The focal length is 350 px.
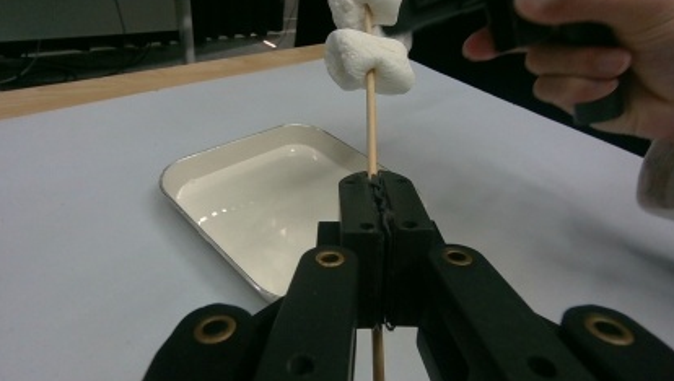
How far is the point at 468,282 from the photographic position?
0.210 ft

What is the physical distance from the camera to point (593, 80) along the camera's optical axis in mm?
210

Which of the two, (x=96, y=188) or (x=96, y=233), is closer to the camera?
(x=96, y=233)

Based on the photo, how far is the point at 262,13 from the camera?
2.31 m

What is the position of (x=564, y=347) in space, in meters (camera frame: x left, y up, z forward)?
(-0.032, -0.022, 0.049)

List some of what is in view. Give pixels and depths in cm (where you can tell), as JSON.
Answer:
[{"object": "thin wooden skewer", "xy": [370, 124]}, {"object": "tray", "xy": [238, 191], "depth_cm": 26.7}]

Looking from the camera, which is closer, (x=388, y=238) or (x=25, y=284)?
(x=388, y=238)

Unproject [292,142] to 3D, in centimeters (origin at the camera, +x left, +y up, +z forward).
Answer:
(4.1, 4.4, 32.7)

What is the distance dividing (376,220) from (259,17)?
2.54m

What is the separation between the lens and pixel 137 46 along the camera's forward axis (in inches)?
72.91

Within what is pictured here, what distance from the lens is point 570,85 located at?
215mm

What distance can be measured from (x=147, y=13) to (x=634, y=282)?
185.7 centimetres

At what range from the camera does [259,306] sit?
19.8cm

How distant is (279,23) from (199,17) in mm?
618

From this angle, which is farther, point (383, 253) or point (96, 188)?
point (96, 188)

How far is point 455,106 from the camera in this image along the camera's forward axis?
0.47 m

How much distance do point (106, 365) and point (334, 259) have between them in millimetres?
154

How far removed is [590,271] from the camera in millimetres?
266
